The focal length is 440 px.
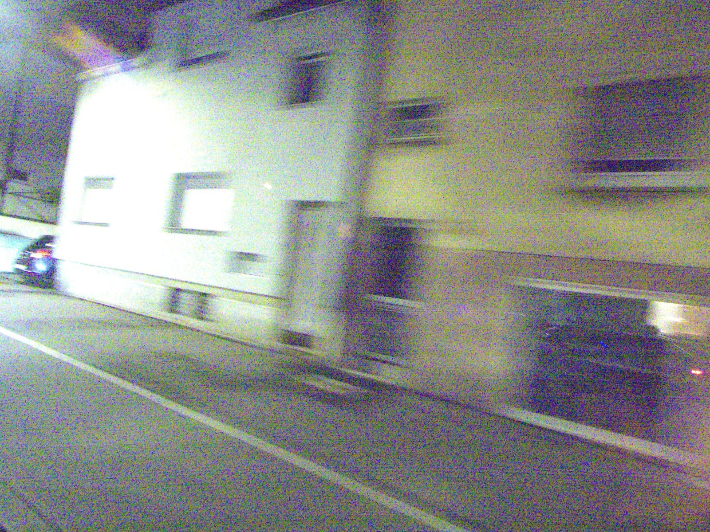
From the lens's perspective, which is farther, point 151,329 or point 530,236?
point 151,329

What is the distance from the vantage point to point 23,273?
42.9 feet

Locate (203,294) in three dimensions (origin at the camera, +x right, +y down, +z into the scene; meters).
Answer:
(-2.98, 0.54, 8.85)

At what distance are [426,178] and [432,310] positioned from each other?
1.79m

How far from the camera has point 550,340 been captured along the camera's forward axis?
4.94 metres

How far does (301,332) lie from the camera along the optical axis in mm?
7354

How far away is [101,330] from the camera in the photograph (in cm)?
735

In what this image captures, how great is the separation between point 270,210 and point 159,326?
3069 mm

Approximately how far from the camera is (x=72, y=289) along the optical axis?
11384mm

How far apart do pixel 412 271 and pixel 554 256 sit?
1.97 metres

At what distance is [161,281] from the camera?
9301mm

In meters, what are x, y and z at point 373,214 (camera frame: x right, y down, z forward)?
(0.29, -0.74, 6.60)

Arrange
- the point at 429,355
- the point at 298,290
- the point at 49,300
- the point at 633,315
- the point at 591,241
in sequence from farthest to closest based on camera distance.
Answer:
the point at 49,300, the point at 298,290, the point at 429,355, the point at 591,241, the point at 633,315

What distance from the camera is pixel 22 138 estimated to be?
19651 mm

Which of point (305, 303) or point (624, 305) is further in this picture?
point (305, 303)

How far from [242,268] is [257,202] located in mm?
1150

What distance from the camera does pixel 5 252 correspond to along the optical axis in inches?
593

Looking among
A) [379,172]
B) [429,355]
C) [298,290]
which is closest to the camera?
[429,355]

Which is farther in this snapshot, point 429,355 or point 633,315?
point 429,355

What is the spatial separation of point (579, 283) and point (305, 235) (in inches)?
171

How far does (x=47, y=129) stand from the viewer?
66.6ft

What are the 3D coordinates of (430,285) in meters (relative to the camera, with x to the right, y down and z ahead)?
(1.02, 0.26, 5.86)

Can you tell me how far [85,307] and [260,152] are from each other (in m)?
5.08
